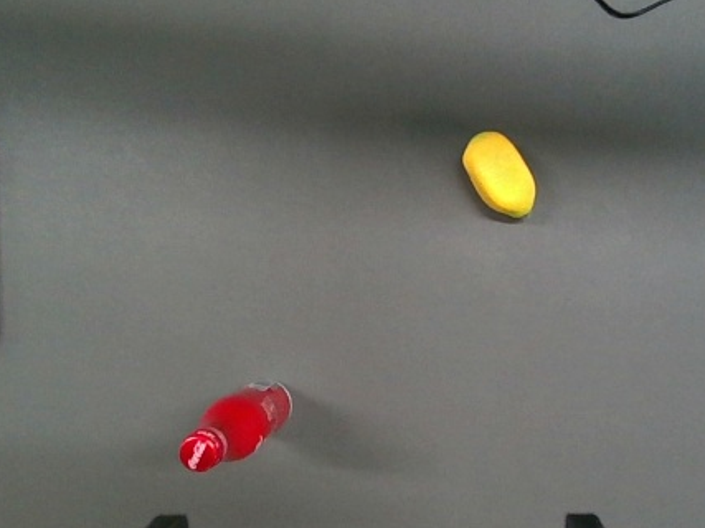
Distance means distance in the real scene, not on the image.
Euclidean the spot at pixel (468, 426)–the spot at pixel (679, 38)	41 cm.
the spot at pixel (378, 230) depth (from camera)	63 cm.
the spot at pixel (151, 464) range from camera	66 cm.
true distance the spot at pixel (309, 213) to the spot at pixel (687, 428)	42 cm.
depth at the spot at pixel (468, 426)	62 cm.
